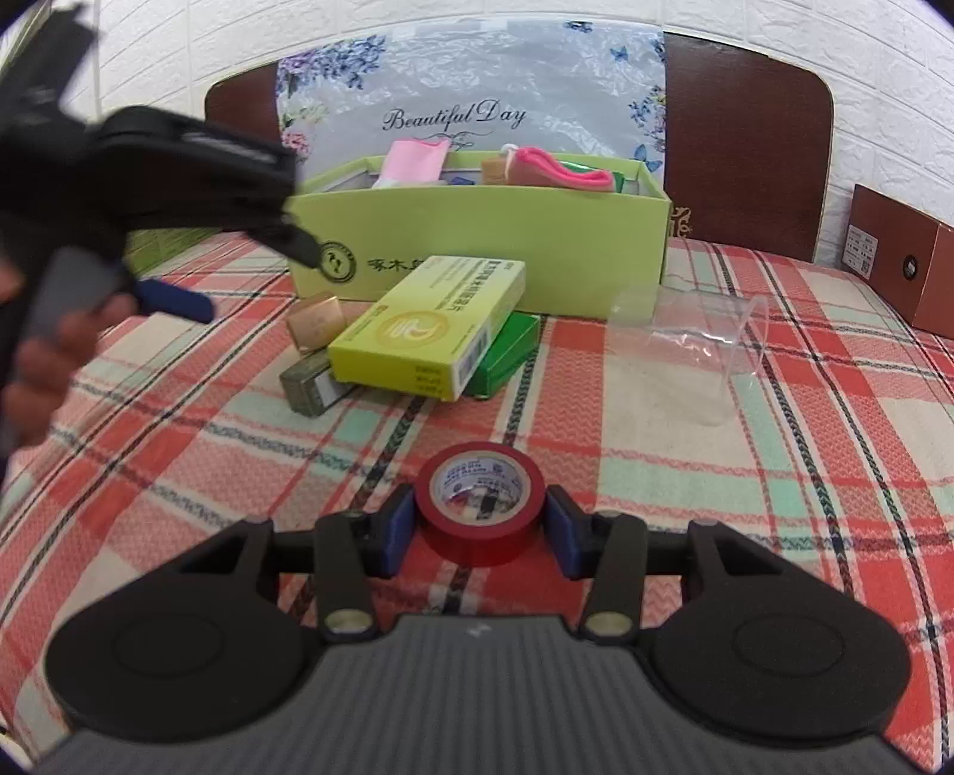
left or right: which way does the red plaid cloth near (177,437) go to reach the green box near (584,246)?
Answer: right
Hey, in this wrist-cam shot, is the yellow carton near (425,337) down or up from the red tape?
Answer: up
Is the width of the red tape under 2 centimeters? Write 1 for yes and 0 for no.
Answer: 0
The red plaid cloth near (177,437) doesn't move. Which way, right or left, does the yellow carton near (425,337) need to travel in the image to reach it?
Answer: left
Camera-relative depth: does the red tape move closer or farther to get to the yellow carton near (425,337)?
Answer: farther
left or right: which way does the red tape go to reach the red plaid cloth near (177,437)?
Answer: left
